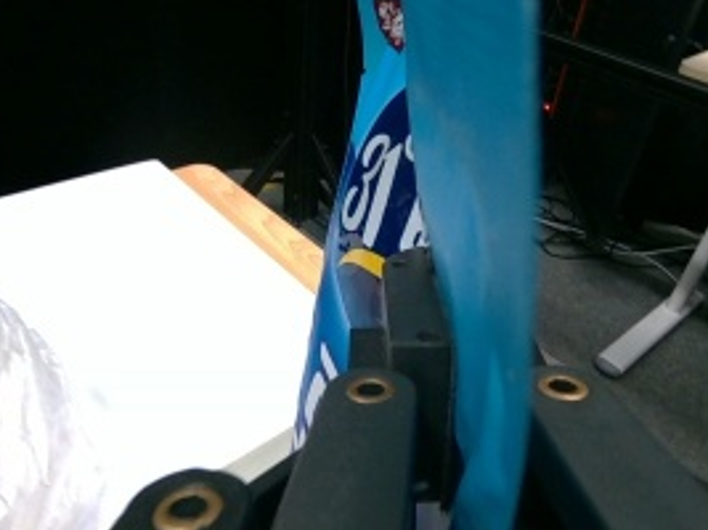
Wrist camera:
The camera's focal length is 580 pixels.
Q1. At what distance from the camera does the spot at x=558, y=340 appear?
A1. 148.1 cm

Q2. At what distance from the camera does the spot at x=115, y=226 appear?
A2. 56.1 cm

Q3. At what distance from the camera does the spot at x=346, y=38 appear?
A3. 144.0 cm

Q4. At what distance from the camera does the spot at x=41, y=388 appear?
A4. 30.6 cm

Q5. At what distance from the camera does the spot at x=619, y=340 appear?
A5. 144.4 cm

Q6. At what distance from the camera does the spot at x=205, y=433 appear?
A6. 39.1 cm

